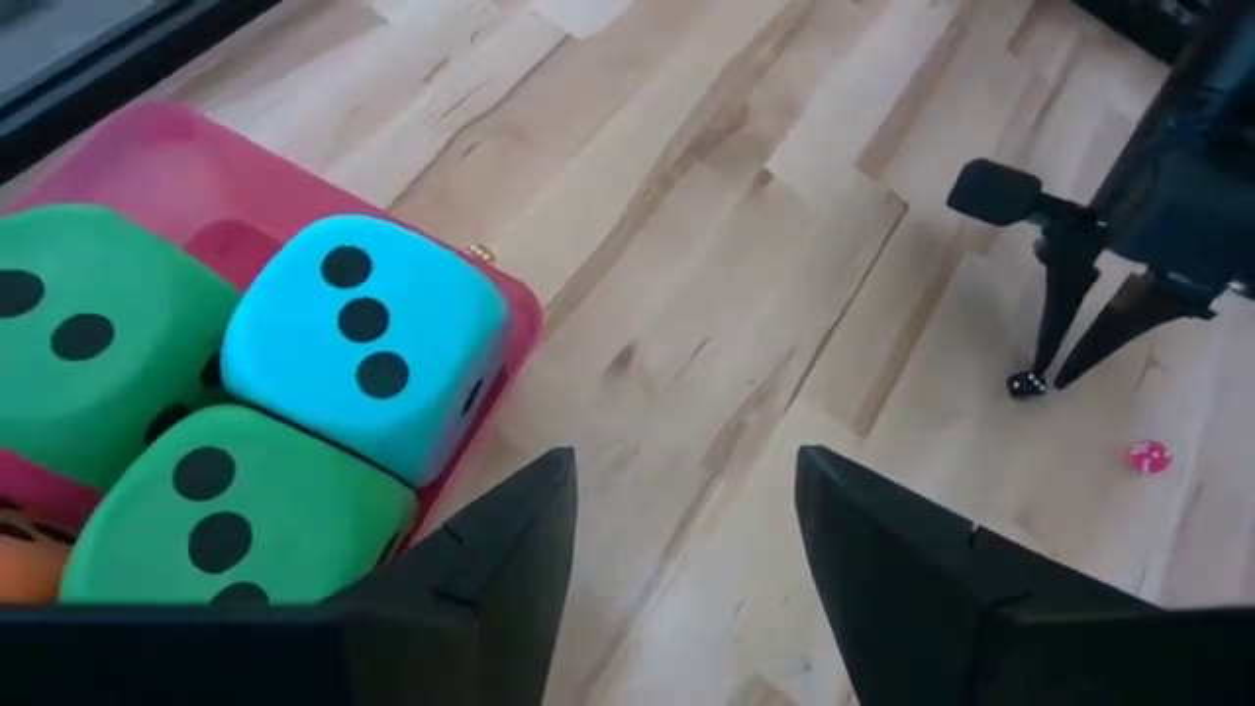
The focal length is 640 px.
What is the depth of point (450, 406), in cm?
22.3
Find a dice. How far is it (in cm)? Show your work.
Pixel: (363, 350)
Endpoints: (319, 434), (420, 235)
Apparent size = √((420 - 319)² + (434 - 235)²) = 223 px
Actual size ≈ 7.9 cm
Depth = focal length · actual size / apparent size = 640 · 7.9 / 223 = 22.7 cm
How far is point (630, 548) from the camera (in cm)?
29.2
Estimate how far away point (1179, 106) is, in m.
0.290
